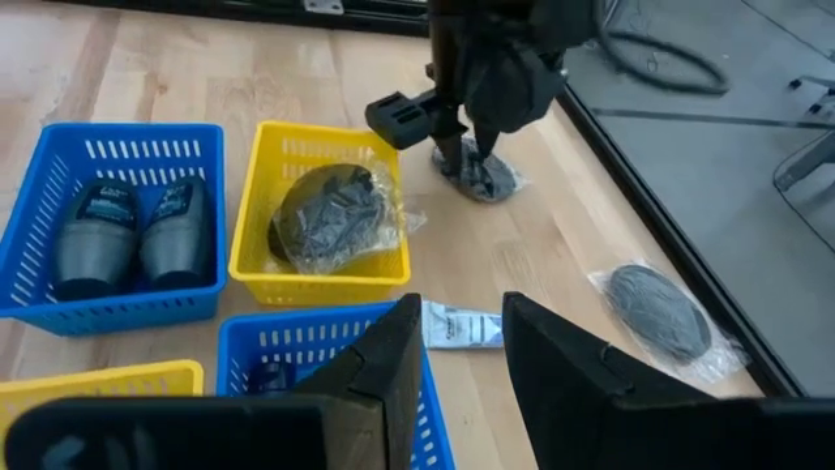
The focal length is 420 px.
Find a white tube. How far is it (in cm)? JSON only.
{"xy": [459, 328], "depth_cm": 31.5}
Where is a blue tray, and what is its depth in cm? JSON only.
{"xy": [146, 154], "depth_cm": 32.1}
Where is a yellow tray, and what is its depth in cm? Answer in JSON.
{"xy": [294, 148], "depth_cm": 35.6}
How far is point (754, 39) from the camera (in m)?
3.853
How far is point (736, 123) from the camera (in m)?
2.742
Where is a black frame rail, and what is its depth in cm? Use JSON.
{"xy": [778, 380], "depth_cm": 34.7}
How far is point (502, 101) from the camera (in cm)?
30.7
